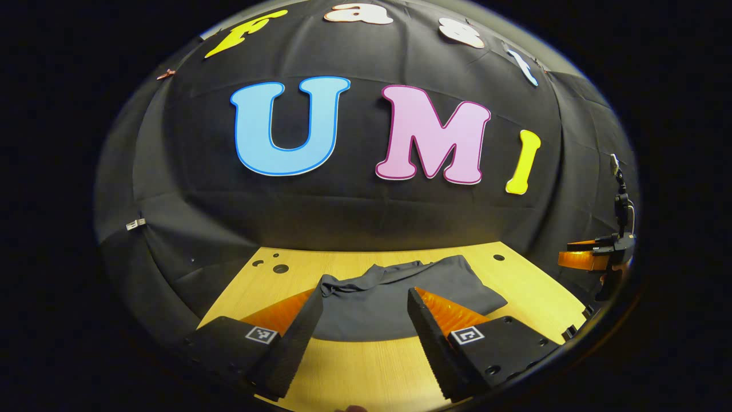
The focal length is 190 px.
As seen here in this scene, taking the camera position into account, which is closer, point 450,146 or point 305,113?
point 305,113

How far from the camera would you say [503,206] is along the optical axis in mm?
602

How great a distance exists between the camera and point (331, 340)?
0.283 metres

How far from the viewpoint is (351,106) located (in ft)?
1.304

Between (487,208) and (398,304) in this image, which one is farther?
(487,208)

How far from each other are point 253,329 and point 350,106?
0.502 meters

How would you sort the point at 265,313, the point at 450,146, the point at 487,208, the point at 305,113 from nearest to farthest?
the point at 265,313 < the point at 305,113 < the point at 450,146 < the point at 487,208

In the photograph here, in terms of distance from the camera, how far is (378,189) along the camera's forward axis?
0.523 metres

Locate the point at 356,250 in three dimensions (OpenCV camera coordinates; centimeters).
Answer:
(-3.2, 16.5, 65.5)

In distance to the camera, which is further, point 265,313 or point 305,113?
point 305,113

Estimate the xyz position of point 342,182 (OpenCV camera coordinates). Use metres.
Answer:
(-0.064, -0.091, 0.498)

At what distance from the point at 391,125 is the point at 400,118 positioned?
0.109 ft

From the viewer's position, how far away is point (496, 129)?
44.6 centimetres

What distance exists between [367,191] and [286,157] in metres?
0.252

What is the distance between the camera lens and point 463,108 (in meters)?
0.410

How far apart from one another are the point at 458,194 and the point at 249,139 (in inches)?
26.02

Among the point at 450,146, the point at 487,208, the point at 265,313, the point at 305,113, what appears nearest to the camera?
the point at 265,313

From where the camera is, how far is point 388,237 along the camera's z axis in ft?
2.027

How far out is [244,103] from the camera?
331 mm

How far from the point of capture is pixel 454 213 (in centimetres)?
58.8

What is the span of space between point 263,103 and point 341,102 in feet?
0.692

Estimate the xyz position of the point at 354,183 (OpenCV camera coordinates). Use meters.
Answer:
(-0.031, -0.086, 0.504)

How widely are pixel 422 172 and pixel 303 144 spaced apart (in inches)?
13.38
